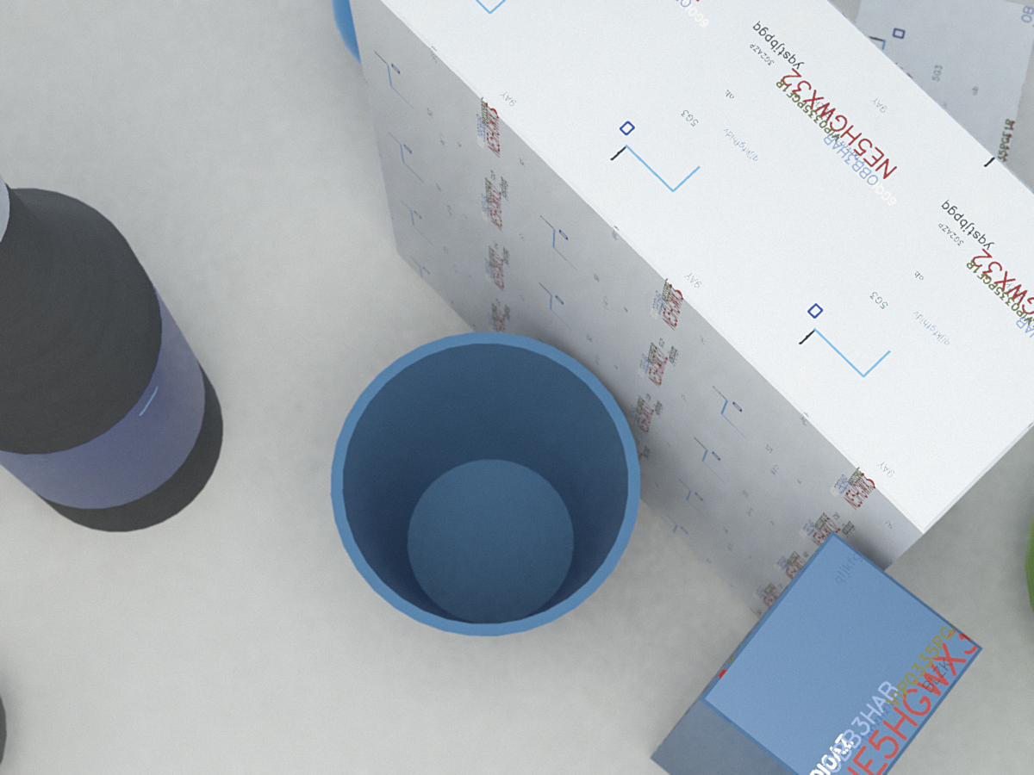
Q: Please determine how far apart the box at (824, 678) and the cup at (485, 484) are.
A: ~209 millimeters
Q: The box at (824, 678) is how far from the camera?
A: ~455 millimeters
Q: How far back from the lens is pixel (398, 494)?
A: ~623 millimeters
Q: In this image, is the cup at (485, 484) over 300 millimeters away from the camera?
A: yep
